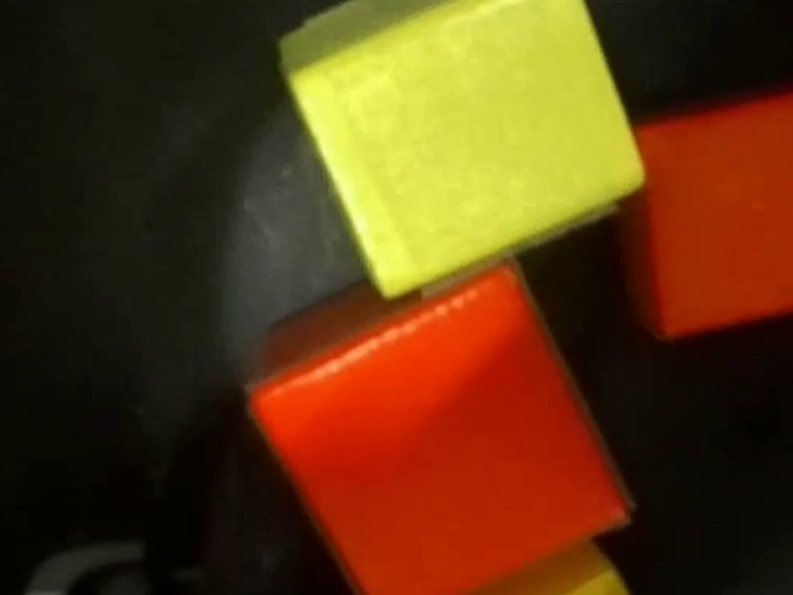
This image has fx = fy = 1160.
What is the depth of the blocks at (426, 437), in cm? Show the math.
Real span ≈ 3.6 cm
Endpoints: (301, 497), (567, 370)
Apparent span = √((567 - 301)² + (497 - 370)²) = 295 px
Distance from the camera = focal length · real span / apparent span = 1160 · 3.6 / 295 = 14.2 cm
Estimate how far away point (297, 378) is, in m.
0.140
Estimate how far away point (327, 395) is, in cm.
14.0
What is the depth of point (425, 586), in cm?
14.8
